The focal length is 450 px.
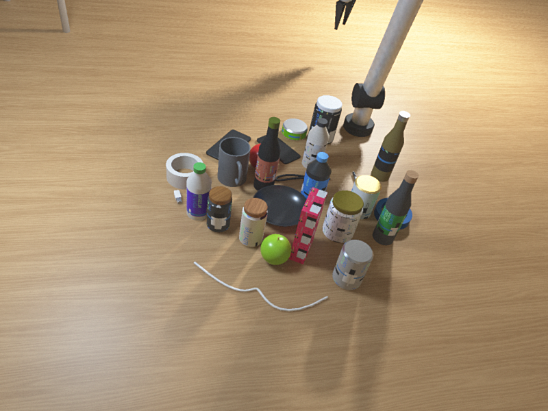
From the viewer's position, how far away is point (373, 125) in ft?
5.156

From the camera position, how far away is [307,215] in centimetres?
101.7

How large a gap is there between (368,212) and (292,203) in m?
0.215

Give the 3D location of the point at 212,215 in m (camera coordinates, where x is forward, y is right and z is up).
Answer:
(1.122, -0.155, -0.025)

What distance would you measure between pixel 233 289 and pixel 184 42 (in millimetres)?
1253

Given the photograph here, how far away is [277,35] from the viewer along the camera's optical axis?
6.766ft

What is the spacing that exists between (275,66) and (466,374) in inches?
53.12

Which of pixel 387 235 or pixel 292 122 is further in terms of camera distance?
pixel 292 122

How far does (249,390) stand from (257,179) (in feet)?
1.923

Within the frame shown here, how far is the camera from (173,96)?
1.585 m

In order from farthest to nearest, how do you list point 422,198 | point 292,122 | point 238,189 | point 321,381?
point 292,122
point 422,198
point 238,189
point 321,381

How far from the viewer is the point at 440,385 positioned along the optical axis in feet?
3.125

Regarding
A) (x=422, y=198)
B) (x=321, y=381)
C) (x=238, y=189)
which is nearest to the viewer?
(x=321, y=381)

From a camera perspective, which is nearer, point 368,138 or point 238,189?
point 238,189

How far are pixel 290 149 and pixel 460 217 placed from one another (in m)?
0.561

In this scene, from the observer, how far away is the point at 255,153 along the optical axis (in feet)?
4.329

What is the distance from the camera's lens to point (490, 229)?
1.325 m

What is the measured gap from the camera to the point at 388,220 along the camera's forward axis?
116.0 centimetres

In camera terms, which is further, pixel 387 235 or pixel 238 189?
pixel 238 189

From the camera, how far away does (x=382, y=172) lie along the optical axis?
138.7 cm

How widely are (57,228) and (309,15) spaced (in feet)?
5.623

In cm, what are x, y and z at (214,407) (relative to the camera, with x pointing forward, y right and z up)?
(85.6, -11.4, -38.5)

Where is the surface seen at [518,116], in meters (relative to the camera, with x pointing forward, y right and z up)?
(1.834, 0.998, 0.363)
